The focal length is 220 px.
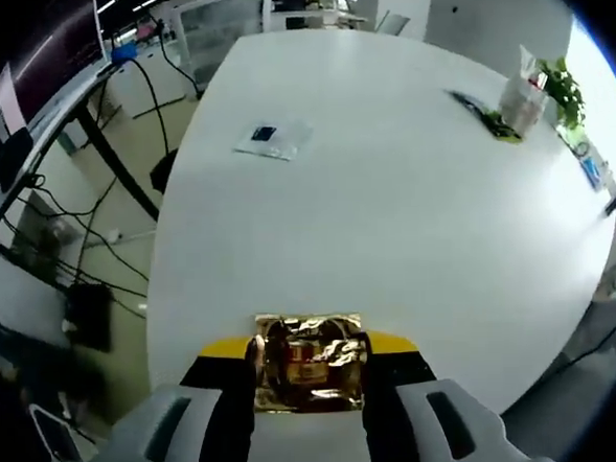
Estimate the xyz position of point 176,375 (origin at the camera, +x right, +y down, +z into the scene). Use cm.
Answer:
(-8.7, 9.5, 10.4)

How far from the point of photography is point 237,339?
3.77 inches

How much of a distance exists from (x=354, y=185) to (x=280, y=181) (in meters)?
0.060

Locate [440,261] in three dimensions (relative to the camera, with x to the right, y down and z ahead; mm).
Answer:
(98, 22, 142)

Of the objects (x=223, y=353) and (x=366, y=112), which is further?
(x=366, y=112)

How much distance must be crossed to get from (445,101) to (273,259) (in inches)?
14.76

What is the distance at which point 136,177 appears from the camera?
1.235m

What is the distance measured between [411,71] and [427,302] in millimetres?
473

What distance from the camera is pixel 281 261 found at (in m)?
0.145

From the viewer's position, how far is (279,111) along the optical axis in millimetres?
238

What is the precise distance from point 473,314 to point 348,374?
10.1 centimetres

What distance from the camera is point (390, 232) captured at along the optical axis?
154mm

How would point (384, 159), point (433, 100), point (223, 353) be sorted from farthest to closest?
point (433, 100) > point (384, 159) > point (223, 353)

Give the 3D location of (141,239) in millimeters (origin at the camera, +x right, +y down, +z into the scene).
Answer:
(-912, 44, 971)

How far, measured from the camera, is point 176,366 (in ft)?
0.351

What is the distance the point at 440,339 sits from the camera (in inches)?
4.50

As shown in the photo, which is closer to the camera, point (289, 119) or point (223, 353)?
point (223, 353)

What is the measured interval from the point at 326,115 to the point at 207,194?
159 millimetres

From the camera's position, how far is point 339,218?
0.161 meters

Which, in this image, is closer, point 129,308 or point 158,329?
point 158,329

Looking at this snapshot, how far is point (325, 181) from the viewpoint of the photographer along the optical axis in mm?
178

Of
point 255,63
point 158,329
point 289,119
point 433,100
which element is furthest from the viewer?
point 255,63

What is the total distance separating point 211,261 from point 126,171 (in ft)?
1.731
